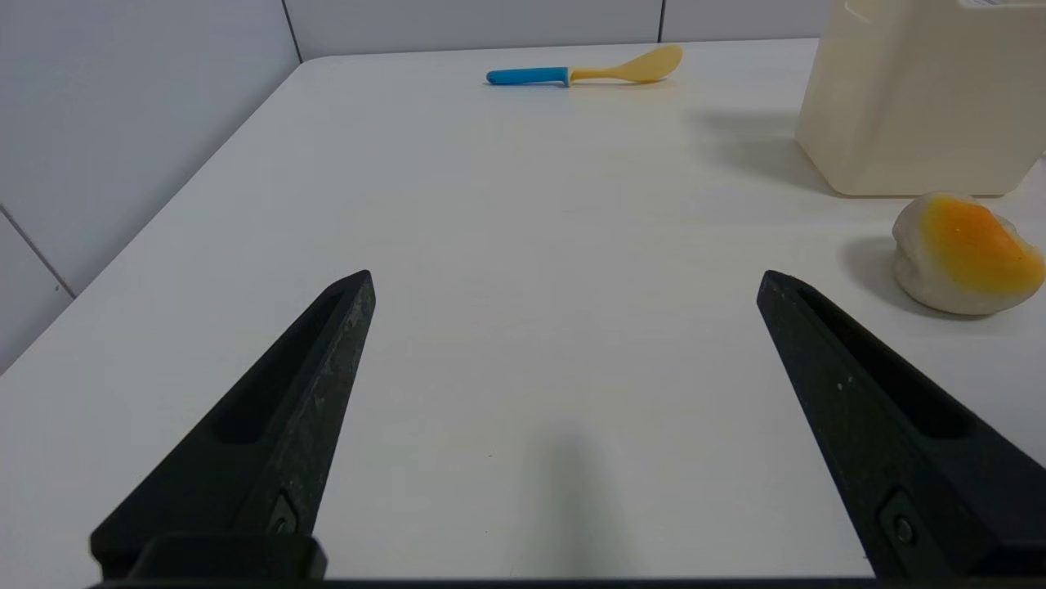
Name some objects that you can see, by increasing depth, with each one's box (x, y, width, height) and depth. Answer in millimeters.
orange and white bun: [892, 192, 154, 123], 226 mm
beige plastic container: [796, 0, 250, 196], 281 mm
yellow and blue spatula: [486, 45, 196, 42], 474 mm

